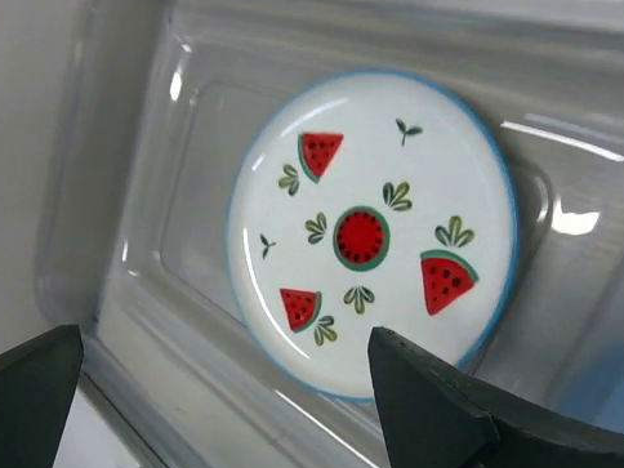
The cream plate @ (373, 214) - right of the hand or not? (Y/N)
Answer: Y.
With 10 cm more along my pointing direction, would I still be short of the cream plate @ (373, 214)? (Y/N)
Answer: Y.
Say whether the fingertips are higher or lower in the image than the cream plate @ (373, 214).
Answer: Lower.
